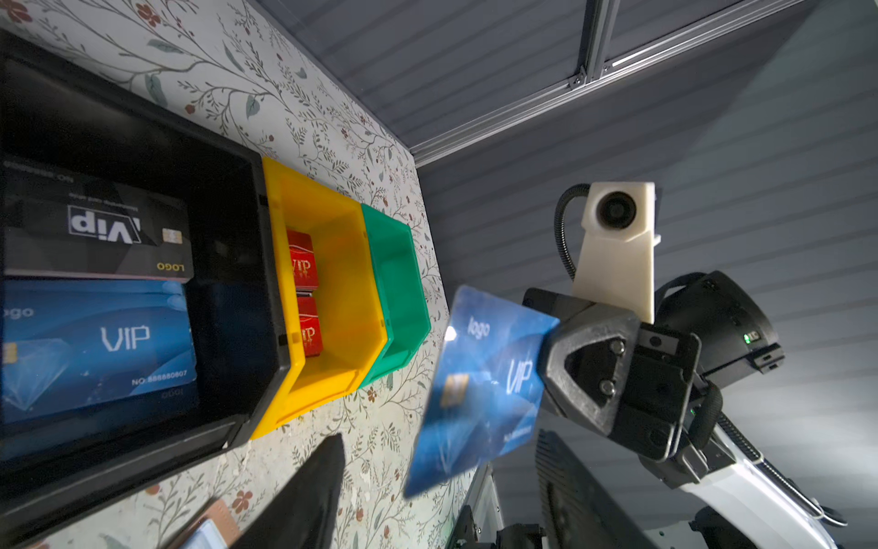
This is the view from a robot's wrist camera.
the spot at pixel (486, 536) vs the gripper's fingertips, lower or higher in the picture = lower
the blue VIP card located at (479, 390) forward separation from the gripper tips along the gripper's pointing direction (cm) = 0.9
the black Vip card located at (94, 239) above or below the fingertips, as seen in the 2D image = above
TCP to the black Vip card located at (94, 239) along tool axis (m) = 0.100
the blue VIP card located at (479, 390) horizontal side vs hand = right
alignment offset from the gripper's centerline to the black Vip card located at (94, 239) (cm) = 18.7 left and 2.9 up
